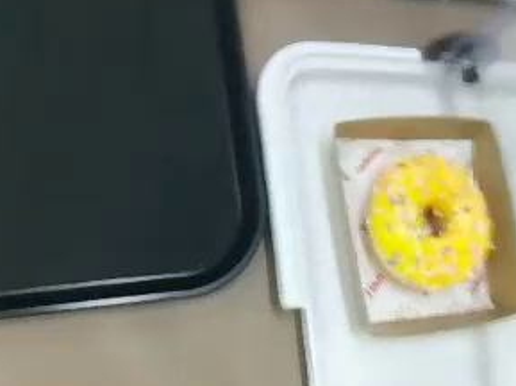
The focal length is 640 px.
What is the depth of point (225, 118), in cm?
42.3
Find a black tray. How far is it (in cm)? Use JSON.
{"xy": [56, 142], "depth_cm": 39.1}
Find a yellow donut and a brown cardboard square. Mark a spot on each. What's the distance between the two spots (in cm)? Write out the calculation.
Yellow donut: at (429, 222), depth ≈ 43.1 cm
Brown cardboard square: at (506, 265), depth ≈ 44.5 cm
Offset across the image ≈ 6.8 cm
Depth offset = 44.5 - 43.1 = 1.4 cm
Distance = √(offset across the image² + depth offset²) = √(6.8² + 1.4²) = 6.9 cm
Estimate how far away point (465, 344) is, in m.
0.45
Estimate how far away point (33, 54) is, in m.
0.39
